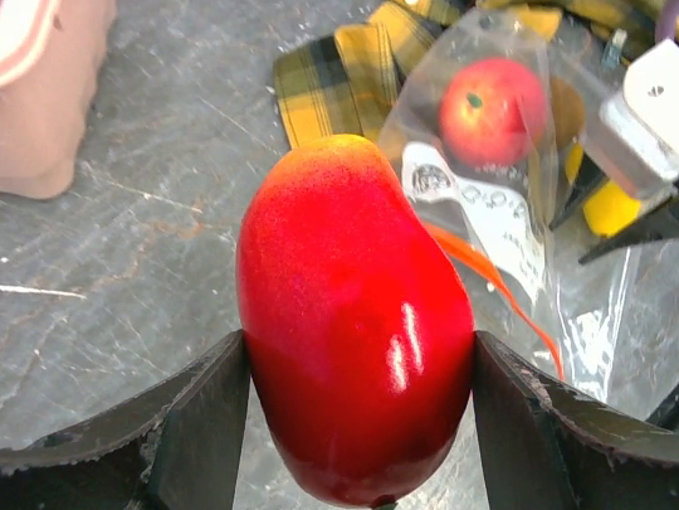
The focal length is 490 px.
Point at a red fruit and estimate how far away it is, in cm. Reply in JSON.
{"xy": [353, 304], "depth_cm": 11.9}
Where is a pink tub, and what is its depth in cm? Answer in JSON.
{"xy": [29, 67], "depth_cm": 19.1}
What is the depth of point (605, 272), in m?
0.405
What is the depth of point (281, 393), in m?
0.124
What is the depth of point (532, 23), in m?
0.454
